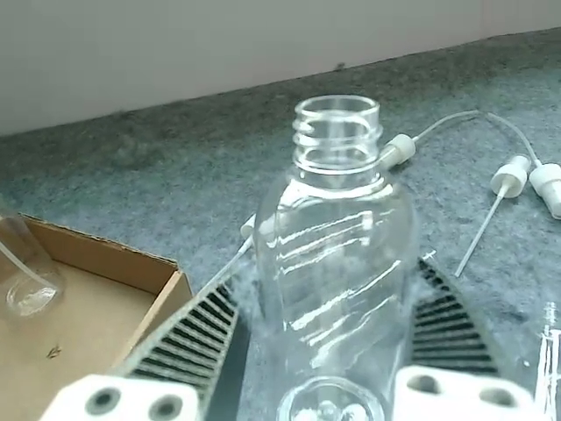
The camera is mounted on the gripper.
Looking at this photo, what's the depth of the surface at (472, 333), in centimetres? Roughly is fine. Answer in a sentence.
In camera coordinates, the surface at (472, 333) has a depth of 9 centimetres.
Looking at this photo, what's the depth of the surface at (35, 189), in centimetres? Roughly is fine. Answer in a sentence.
In camera coordinates, the surface at (35, 189) has a depth of 36 centimetres.
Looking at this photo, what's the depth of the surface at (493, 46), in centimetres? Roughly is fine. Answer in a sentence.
In camera coordinates, the surface at (493, 46) has a depth of 50 centimetres.
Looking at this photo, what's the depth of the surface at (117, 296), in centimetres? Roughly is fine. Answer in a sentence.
In camera coordinates, the surface at (117, 296) has a depth of 27 centimetres.
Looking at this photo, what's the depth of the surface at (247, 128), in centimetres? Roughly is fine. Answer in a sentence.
In camera coordinates, the surface at (247, 128) has a depth of 41 centimetres.
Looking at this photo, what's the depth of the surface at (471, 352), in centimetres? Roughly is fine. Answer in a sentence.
In camera coordinates, the surface at (471, 352) has a depth of 9 centimetres.
